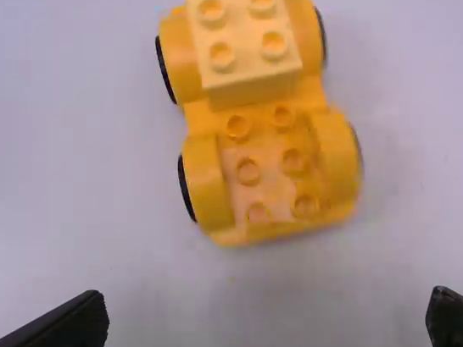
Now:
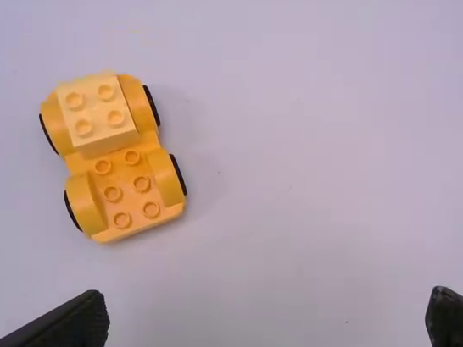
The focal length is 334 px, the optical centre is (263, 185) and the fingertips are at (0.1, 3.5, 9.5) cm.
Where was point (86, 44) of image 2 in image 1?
out of view
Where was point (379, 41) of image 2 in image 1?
out of view
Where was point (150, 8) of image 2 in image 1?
out of view
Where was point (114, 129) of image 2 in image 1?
[268, 62]
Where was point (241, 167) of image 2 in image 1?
[437, 151]
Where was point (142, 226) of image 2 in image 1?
[287, 228]
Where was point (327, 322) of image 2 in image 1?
out of view
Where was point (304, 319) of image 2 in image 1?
out of view
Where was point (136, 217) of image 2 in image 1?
[280, 213]
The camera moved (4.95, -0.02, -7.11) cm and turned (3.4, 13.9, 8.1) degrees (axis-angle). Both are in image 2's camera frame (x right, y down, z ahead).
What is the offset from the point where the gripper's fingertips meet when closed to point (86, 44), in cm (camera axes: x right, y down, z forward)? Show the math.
Match in image 1: out of view, so can't triangulate
Depth by eye ≈ 22.3 cm
Right of the camera ≈ -12.0 cm
Down from the camera ≈ -9.6 cm
Offset = (right, down, depth) − fingertips = (-12.0, -9.6, 22.3) − (0.1, 3.5, 9.5) = (-12.1, -13.1, 12.8) cm
Would the fingertips close on that exact spot? no
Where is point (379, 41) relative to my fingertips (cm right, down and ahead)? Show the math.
Match in image 1: out of view, so can't triangulate
Depth by eye ≈ 27.4 cm
Right of the camera ≈ 9.6 cm
Down from the camera ≈ -12.0 cm
Offset = (right, down, depth) − fingertips = (9.6, -12.0, 27.4) − (0.1, 3.5, 9.5) = (9.5, -15.5, 17.9) cm
Would the fingertips close on that exact spot? no
